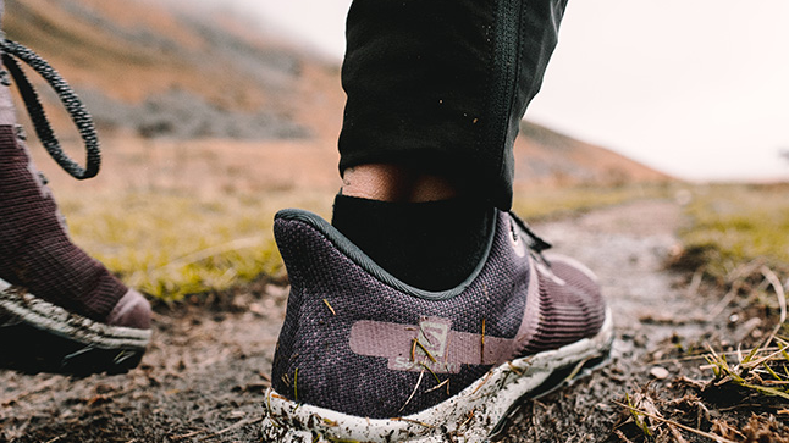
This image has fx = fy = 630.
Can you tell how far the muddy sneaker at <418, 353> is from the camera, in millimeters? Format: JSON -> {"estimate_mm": 280}
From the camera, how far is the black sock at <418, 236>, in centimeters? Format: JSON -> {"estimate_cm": 30.5}
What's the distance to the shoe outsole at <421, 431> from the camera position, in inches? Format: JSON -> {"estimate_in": 10.6}
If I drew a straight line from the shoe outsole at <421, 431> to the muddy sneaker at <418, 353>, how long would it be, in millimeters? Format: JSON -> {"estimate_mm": 33}
